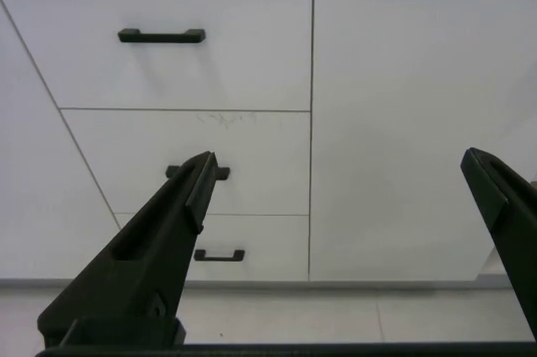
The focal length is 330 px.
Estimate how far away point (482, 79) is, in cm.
46.3
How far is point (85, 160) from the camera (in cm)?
55.2
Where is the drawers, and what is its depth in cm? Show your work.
Pixel: (189, 70)
Opposite edges: (31, 53), (309, 53)
Size in pixels = 309 - 31 = 278 px
Real size ≈ 37.6 cm
Depth = focal length × real size / size in pixels = 330 × 37.6 / 278 = 44.6 cm
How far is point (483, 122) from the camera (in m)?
0.506
